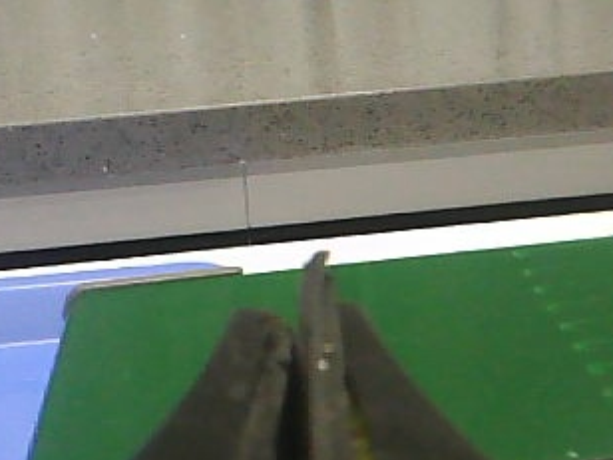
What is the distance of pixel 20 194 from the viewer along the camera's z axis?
1.984ft

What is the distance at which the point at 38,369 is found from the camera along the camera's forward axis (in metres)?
0.509

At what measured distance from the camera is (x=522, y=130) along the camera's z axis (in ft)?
2.018

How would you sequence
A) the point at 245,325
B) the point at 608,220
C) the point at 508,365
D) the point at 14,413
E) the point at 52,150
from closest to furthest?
the point at 245,325 < the point at 508,365 < the point at 14,413 < the point at 52,150 < the point at 608,220

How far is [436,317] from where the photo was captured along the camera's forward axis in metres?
0.405

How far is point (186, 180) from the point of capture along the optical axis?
2.005 feet

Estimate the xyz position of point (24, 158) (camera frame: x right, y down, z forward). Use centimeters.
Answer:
(-17.2, -4.4, 59.4)

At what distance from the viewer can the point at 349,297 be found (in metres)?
0.426

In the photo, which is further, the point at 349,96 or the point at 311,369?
the point at 349,96

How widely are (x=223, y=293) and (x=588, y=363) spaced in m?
0.157

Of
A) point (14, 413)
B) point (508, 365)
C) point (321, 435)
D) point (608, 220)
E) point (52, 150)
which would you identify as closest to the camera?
point (321, 435)

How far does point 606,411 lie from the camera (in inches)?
13.40

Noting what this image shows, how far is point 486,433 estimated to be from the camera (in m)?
0.335

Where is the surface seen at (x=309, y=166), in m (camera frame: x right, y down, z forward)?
(0.002, -0.040, 0.614)

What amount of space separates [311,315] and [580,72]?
529 millimetres

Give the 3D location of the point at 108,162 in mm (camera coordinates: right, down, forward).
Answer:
(-122, -42, 600)

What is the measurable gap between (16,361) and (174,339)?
0.500 ft

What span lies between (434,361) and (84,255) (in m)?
0.319

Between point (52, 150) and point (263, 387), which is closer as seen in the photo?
point (263, 387)

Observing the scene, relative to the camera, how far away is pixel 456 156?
620 mm

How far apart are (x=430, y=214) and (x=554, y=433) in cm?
31.6

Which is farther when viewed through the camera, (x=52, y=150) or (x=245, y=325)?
(x=52, y=150)

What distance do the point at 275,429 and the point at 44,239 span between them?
1.805 feet
